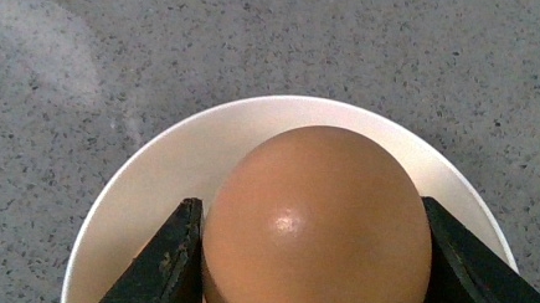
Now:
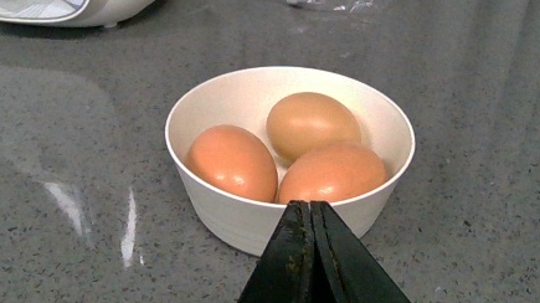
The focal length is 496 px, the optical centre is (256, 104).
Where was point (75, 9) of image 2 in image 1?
out of view
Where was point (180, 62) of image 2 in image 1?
[172, 0]
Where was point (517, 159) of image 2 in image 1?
out of view
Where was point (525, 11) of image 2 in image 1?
out of view
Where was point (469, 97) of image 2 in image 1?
out of view
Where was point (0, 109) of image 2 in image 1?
out of view
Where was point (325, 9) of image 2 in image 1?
out of view
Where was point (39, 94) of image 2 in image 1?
out of view
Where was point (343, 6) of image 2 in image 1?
out of view
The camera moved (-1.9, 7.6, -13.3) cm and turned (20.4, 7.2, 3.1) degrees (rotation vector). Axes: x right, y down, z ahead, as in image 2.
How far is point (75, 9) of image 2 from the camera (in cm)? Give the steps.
Same point in image 1: out of view, so can't triangulate
Estimated depth ≈ 39.7 cm
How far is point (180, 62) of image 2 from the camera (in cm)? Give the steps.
Same point in image 1: (172, 0)
Lens distortion: small
Without the rotation = (172, 0) rotated by (-20.4, -7.2, -3.1) degrees = (106, 185)
Disparity in y = 185 − 62 = 123 px
Pixels from centre = 185 − 104 = 81 px
Depth = (focal length × move down − pixels from centre × move ahead) ÷ disparity = (496 × 7.6 − 81 × (-13.3)) ÷ 123 = (3769.6 − (-1077.3)) ÷ 123 = 4846.9 ÷ 123 = 39.4 cm
